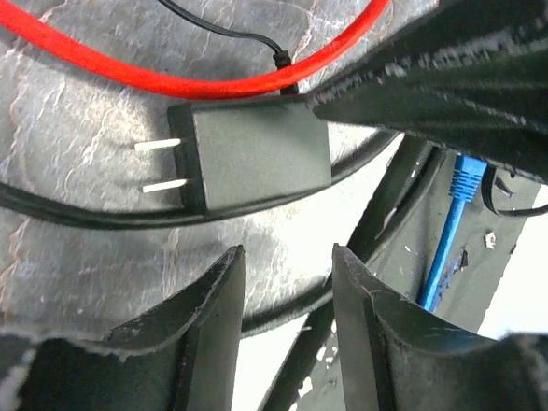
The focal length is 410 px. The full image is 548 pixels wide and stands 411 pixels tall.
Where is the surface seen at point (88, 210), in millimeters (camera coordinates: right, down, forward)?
(-59, 2, 130)

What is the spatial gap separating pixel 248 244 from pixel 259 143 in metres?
0.047

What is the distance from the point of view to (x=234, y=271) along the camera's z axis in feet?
0.394

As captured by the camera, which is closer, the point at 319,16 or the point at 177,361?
the point at 177,361

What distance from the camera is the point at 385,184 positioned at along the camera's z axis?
197mm

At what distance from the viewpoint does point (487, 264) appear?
240 mm

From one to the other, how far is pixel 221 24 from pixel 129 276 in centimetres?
9.3

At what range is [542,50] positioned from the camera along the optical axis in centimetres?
6.9

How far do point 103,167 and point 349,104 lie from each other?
80 millimetres

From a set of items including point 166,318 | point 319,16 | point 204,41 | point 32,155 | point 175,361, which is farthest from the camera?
point 319,16

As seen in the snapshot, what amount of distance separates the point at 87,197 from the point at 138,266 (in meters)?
0.029

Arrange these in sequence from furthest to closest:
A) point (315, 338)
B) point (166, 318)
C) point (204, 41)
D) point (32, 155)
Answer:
point (315, 338)
point (204, 41)
point (32, 155)
point (166, 318)

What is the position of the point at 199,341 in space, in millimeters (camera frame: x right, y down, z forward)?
(-13, 25, 74)

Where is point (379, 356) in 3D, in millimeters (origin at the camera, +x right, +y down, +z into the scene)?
(18, 26, 67)

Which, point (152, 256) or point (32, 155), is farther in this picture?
point (152, 256)

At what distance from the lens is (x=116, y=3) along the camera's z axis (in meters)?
0.126

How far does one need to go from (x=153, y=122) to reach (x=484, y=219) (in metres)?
0.192

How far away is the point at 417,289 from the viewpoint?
0.215m

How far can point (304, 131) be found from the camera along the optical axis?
0.457 ft

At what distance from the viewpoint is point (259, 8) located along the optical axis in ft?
0.490

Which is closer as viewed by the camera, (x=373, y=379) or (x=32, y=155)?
(x=373, y=379)

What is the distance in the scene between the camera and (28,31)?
0.109m
